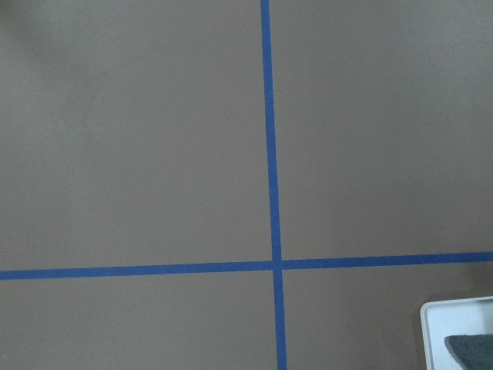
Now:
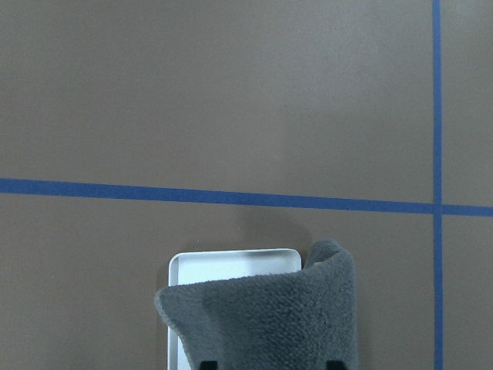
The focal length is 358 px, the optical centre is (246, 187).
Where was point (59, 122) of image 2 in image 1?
[334, 219]
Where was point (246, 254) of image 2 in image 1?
[477, 301]
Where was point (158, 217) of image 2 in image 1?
[406, 277]
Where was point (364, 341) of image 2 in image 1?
out of view
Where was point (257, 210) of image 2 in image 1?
[481, 266]
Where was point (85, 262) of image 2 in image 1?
[363, 311]
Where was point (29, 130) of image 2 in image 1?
[317, 227]
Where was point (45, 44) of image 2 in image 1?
[318, 170]
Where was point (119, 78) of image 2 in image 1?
[366, 183]
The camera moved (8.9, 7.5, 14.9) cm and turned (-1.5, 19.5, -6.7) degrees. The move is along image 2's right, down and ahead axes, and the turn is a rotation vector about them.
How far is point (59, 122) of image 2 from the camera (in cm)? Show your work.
Match in image 1: (334, 219)
Lens distortion: small
With the camera's turn undone = (334, 219) rotated by (1.5, -19.5, 6.7) degrees = (207, 212)
Shift in x = 207 - 59 = 148 px
Pixels from centre = 207 - 246 = -39 px
Depth = (focal length · move right - pixels from centre · move ahead) / shift = (358 · 8.9 - (-39) · 14.9) / 148 = (3186.2 - (-581.1)) / 148 = 3767.3 / 148 = 25.5 cm
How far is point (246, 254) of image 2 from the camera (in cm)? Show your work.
Match in image 1: (477, 301)
Lens distortion: small
With the camera's turn undone = (477, 301) rotated by (1.5, -19.5, 6.7) degrees = (318, 292)
Shift in x = 318 - 246 = 72 px
Pixels from centre = 318 - 246 = 72 px
Depth = (focal length · move right - pixels from centre · move ahead) / shift = (358 · 8.9 - 72 · 14.9) / 72 = (3186.2 - 1072.8) / 72 = 2113.4 / 72 = 29.4 cm
